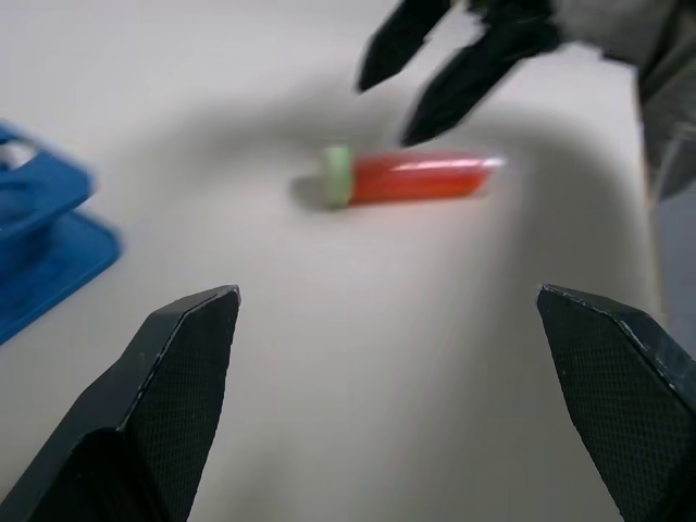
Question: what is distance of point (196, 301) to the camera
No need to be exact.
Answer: About 3 in

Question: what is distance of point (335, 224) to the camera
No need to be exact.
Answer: About 9 in

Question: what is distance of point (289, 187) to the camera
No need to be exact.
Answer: About 10 in

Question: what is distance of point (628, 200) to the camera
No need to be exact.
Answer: About 11 in

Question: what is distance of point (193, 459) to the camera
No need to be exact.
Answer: About 3 in

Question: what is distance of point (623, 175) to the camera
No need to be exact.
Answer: About 12 in

